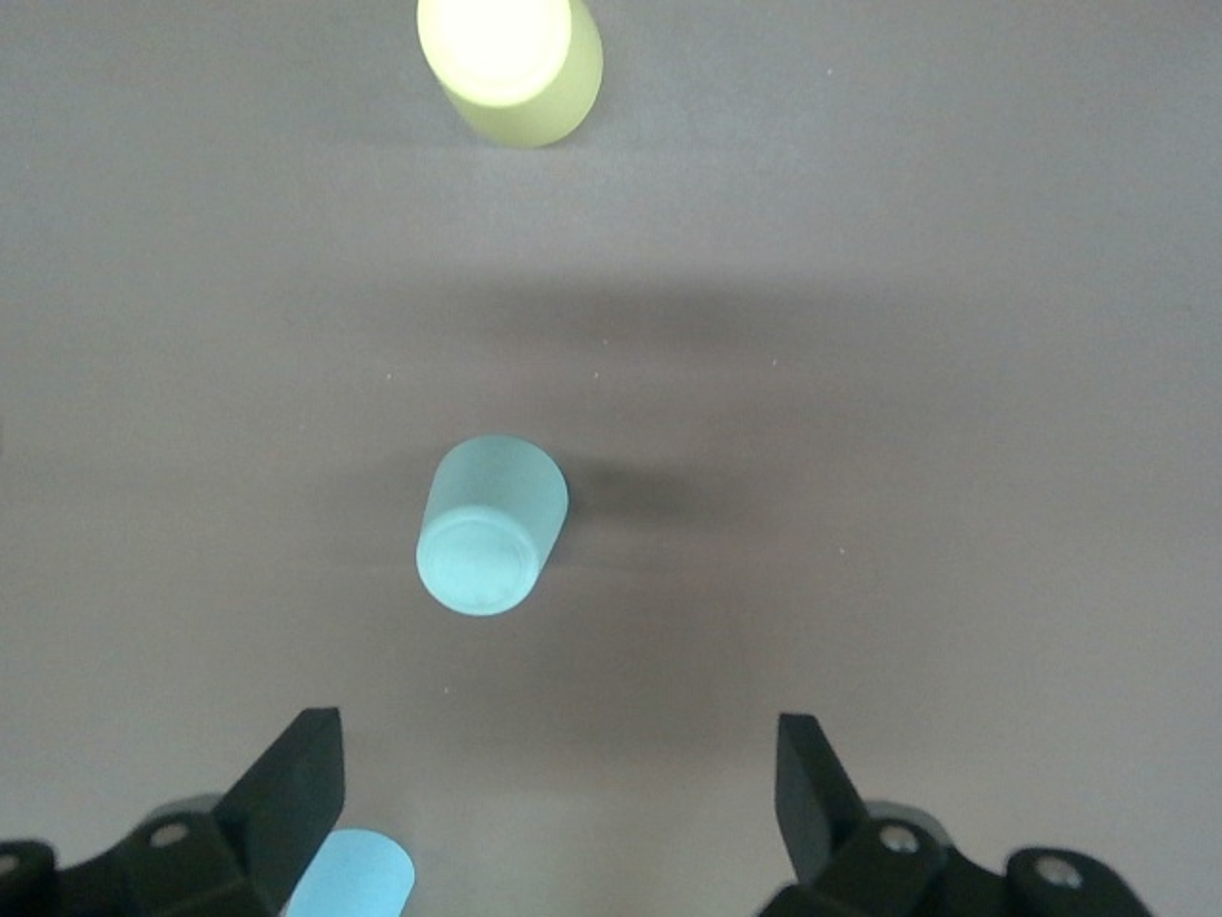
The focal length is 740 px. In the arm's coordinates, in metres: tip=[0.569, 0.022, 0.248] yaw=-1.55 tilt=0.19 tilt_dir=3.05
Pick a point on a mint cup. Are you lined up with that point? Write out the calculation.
Mint cup: pixel (491, 526)
Where the gripper would land: (600, 430)
Offset right in the image ≈ -0.046 m
Offset up in the image ≈ -0.021 m
Image right, in the arm's axes = (cos(yaw), sin(yaw)) = (cos(-1.55), sin(-1.55)) = (0.021, -1.000)
Image up, in the arm's axes = (-sin(yaw), cos(yaw)) = (1.000, 0.021)
Move = offset right × image right + offset up × image up = -0.046 × (0.021, -1.000) + (-0.021) × (1.000, 0.021) = (-0.022, 0.046) m
Target = tip + move = (0.569, 0.022) + (-0.022, 0.046) = (0.547, 0.068) m
Length of the move = √((-0.022)² + 0.046²) = 0.051 m
Lined up (within 0.02 m)? 0.051 ≥ 0.02, so no
